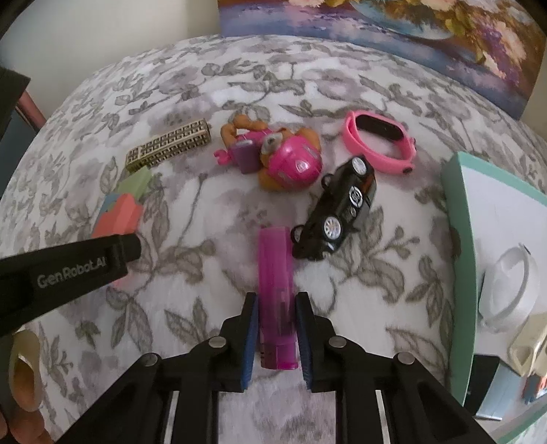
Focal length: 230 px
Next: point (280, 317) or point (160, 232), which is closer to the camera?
point (280, 317)
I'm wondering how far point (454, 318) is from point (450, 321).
Around 0.4 centimeters.
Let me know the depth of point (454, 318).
The camera is 10.3 centimeters from point (454, 318).
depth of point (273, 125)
18.2 centimeters.
